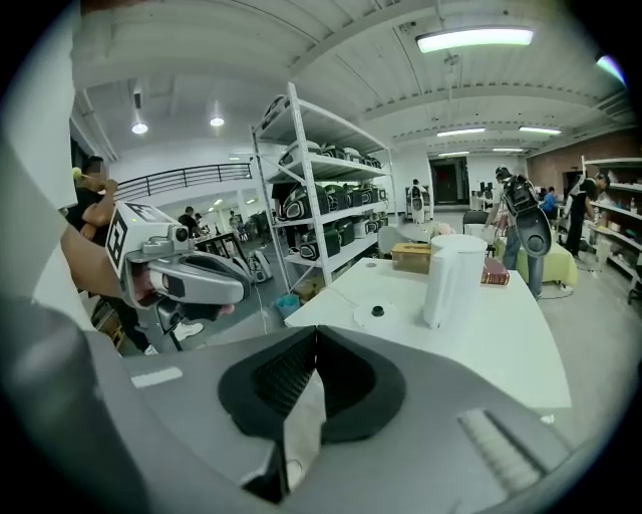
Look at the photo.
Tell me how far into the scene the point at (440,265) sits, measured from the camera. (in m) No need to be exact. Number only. 0.24
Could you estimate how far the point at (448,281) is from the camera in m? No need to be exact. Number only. 0.26
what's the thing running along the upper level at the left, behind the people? a dark metal railing
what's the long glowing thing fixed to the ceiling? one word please light
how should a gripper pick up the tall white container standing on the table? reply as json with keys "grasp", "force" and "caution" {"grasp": "close around the side of the body, or the handle if it can be reached", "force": "gentle but firm", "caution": "keep it upright in case there's something inside"}
